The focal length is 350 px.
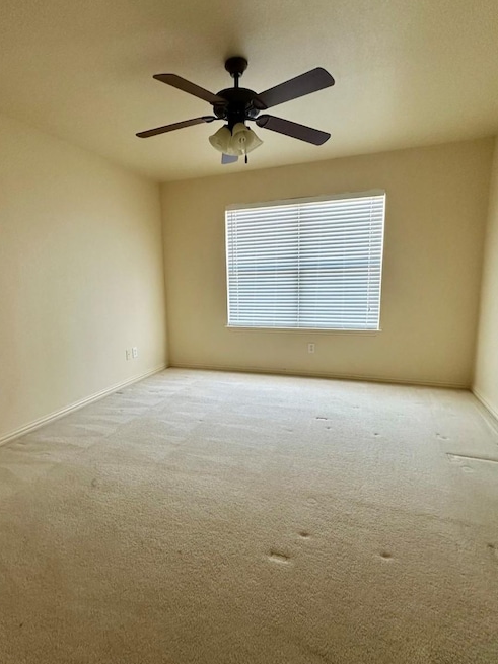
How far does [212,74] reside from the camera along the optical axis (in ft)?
7.00

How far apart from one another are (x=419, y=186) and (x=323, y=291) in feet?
4.64

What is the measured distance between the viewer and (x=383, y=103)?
268 cm

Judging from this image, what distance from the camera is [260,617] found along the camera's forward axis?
1.23 m

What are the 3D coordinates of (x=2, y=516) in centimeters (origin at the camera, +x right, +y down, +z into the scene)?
(-130, 98, 172)

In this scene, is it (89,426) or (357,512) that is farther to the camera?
(89,426)

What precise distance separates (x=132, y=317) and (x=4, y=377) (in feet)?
5.47

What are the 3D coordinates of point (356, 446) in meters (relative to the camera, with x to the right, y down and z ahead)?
(0.76, 0.83, 2.51)

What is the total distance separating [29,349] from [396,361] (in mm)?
3674

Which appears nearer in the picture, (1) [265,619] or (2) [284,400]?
(1) [265,619]

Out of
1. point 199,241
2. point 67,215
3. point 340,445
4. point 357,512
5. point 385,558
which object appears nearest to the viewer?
point 385,558

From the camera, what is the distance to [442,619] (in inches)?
49.0

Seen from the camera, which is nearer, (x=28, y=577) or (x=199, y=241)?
(x=28, y=577)

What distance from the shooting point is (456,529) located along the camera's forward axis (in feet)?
5.56

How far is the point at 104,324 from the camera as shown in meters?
3.62

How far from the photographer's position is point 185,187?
442cm

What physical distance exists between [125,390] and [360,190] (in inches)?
133

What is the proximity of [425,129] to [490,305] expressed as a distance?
5.54 ft

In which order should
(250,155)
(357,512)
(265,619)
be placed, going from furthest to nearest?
(250,155) > (357,512) > (265,619)

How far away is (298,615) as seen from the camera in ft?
4.06

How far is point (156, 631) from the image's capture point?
1162 millimetres

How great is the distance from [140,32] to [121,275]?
2.42 meters

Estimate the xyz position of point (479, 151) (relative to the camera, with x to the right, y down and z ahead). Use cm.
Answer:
(216, -170, 347)
